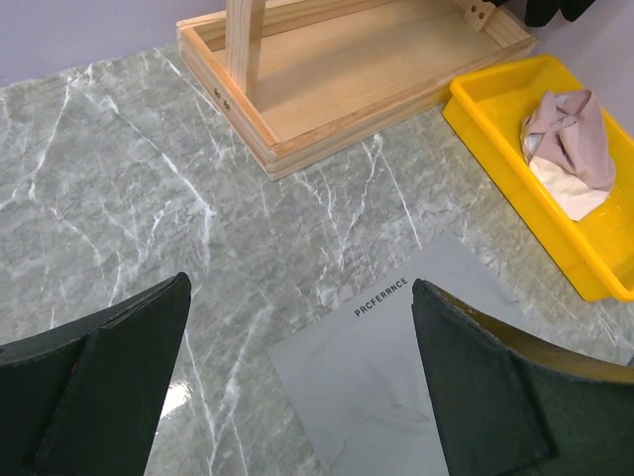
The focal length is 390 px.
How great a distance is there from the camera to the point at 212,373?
1.224 feet

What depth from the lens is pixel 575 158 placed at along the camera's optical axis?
1.844 ft

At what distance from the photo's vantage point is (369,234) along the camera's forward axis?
482mm

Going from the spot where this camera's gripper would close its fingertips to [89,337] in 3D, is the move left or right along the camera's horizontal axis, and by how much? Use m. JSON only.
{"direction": "left", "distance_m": 0.045}

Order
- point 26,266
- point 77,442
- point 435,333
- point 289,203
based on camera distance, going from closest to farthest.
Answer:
point 77,442
point 435,333
point 26,266
point 289,203

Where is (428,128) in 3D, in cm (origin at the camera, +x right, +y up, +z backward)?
(17.2, 17.0, -58.8)

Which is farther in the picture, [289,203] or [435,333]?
[289,203]

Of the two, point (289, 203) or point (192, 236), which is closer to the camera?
point (192, 236)

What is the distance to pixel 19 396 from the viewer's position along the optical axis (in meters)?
0.065

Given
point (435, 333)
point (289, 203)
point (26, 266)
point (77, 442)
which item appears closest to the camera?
point (77, 442)

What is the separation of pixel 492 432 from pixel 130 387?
9.0cm

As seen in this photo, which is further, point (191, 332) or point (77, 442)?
point (191, 332)

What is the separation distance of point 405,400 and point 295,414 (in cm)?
11.7

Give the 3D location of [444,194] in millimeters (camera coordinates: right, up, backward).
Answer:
(179, 63, -539)

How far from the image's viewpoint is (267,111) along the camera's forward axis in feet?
1.711

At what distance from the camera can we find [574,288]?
519mm

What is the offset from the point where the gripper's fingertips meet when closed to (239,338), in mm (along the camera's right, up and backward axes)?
(-72, -82, -243)

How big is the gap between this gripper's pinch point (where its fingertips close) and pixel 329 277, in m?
0.297

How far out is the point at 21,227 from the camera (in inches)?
15.31

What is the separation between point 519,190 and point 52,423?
1.890 ft

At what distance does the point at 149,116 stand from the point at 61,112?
97 mm

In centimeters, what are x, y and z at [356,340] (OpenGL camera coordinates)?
(4.4, -10.8, -41.9)

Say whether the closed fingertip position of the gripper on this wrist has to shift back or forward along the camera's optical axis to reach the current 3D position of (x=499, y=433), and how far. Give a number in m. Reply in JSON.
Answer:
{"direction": "back", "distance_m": 0.072}

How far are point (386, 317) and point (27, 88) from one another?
503 millimetres

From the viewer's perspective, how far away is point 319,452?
0.365 m

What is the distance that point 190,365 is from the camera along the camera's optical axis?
371mm

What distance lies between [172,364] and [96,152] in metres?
0.398
